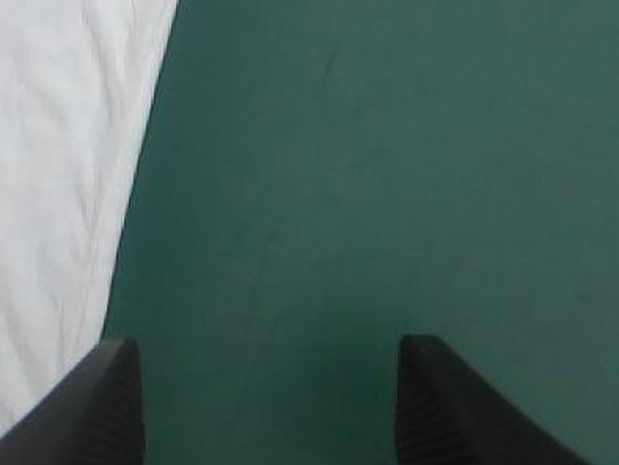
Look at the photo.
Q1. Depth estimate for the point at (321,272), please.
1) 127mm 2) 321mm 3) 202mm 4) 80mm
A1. 2

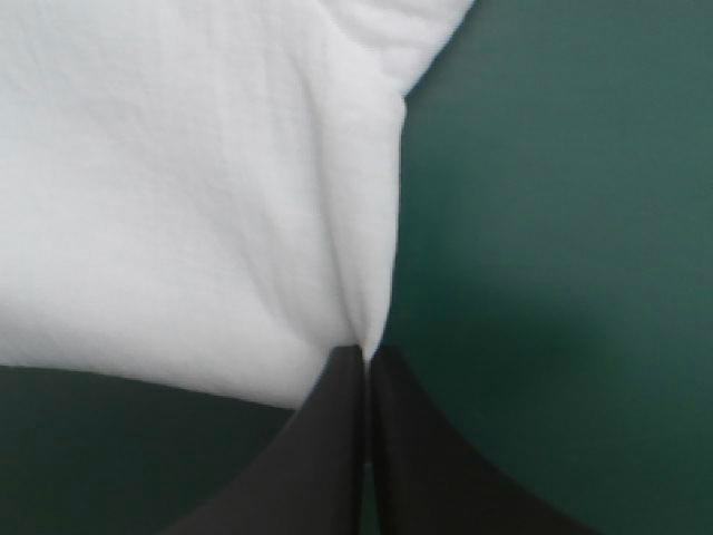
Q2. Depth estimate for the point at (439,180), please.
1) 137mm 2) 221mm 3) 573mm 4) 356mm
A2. 1

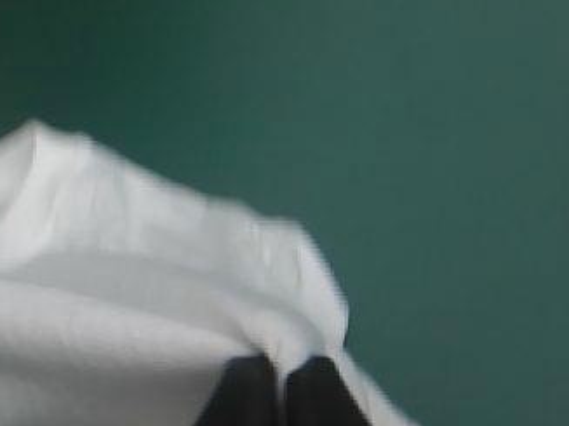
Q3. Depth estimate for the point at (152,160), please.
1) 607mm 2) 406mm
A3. 2

